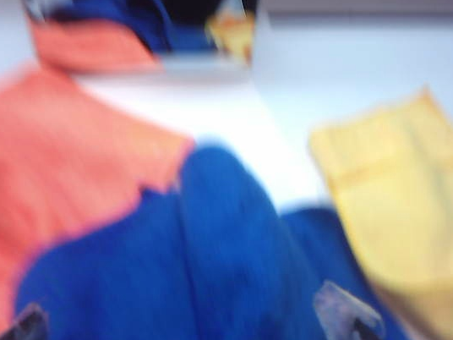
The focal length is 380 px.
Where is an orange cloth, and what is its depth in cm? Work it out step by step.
Position in the image: (95, 45)
Edges: (95, 19), (95, 71)
Span in pixels = 71 - 19 = 52 px
True span ≈ 4.4 cm
Distance = focal length · true span / span in pixels = 380 · 4.4 / 52 = 32.2 cm
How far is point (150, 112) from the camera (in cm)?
34.4
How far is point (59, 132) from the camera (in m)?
0.274
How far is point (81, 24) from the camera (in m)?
0.325
